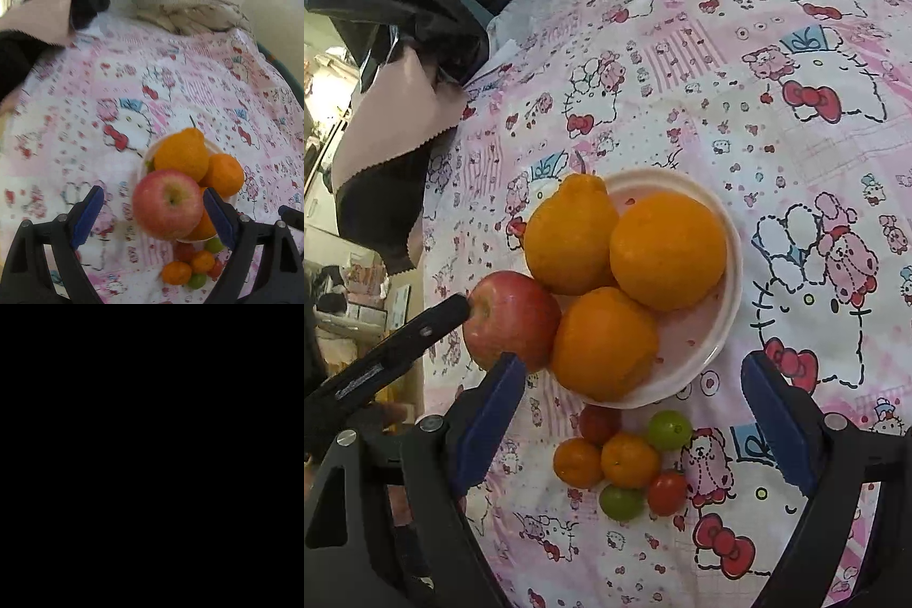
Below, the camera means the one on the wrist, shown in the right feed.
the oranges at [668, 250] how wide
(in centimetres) The real width of the oranges at [668, 250] is roughly 7.9 cm.
